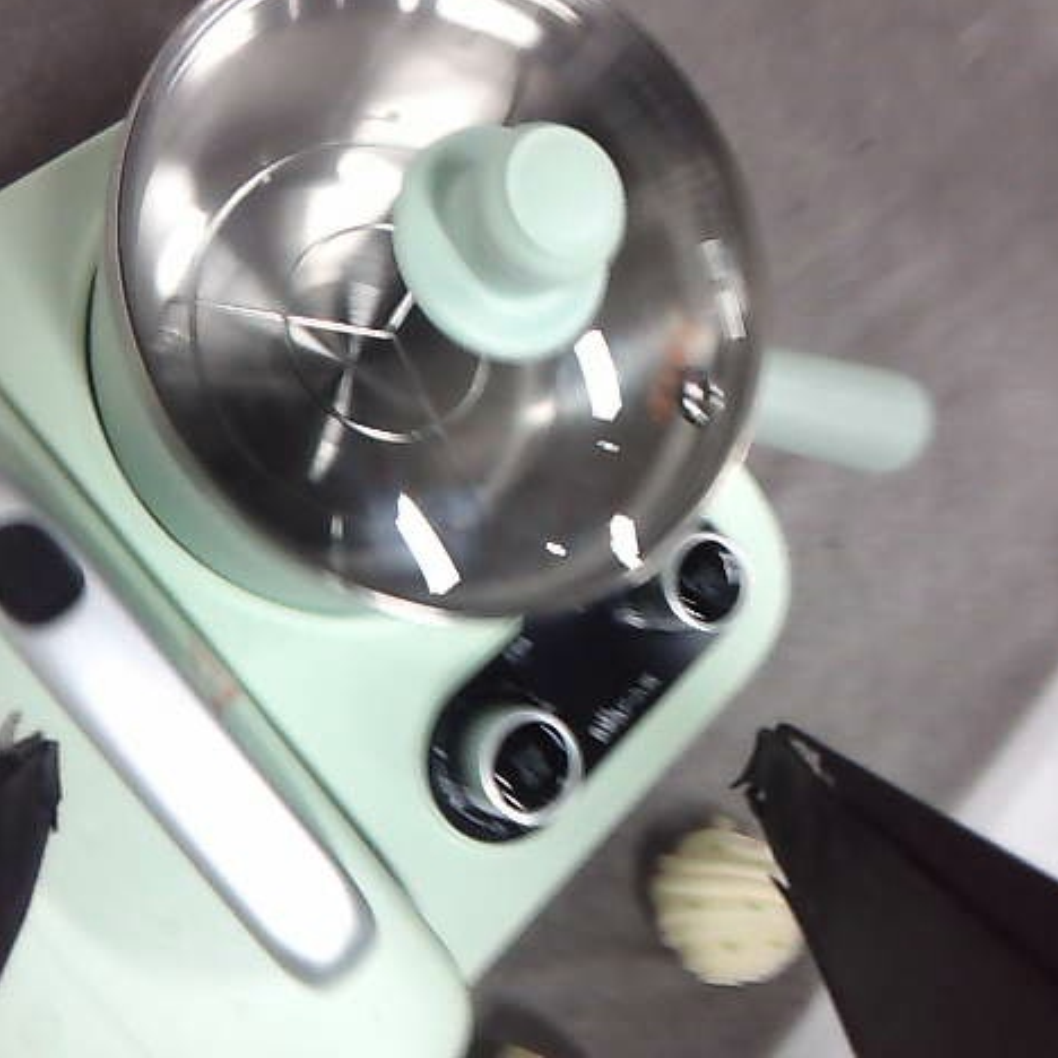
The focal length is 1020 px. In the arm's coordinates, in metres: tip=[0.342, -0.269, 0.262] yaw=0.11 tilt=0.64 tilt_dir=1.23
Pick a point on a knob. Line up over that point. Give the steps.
Knob: at (521, 765)
Where the gripper would land: (263, 751)
Gap right in the image ≈ 0.084 m
Gap up in the image ≈ -0.005 m
Image right, in the arm's axes = (cos(yaw), sin(yaw)) = (cos(0.11), sin(0.11)) = (0.994, 0.110)
Image up, in the arm's axes = (-sin(yaw), cos(yaw)) = (-0.110, 0.994)
Move = gap right · image right + gap up · image up = 0.084 · (0.994, 0.110) + (-0.005) · (-0.110, 0.994) = (0.084, 0.004) m
New position = tip + move = (0.342, -0.269) + (0.084, 0.004) = (0.426, -0.265) m
Distance to move = √(0.084² + 0.004²) = 0.084 m
Lined up to begin with (within 0.02 m)? 0.084 ≥ 0.02, so no
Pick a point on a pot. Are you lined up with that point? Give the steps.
Pot: at (426, 299)
Where the gripper would land: (263, 751)
Gap right in the image ≈ 0.023 m
Gap up in the image ≈ 0.089 m
Image right, in the arm's axes = (cos(yaw), sin(yaw)) = (cos(0.11), sin(0.11)) = (0.994, 0.110)
Image up, in the arm's axes = (-sin(yaw), cos(yaw)) = (-0.110, 0.994)
Move = gap right · image right + gap up · image up = 0.023 · (0.994, 0.110) + 0.089 · (-0.110, 0.994) = (0.013, 0.091) m
New position = tip + move = (0.342, -0.269) + (0.013, 0.091) = (0.355, -0.178) m
Distance to move = √(0.013² + 0.091²) = 0.092 m
Lined up (within 0.02 m)? 0.092 ≥ 0.02, so no
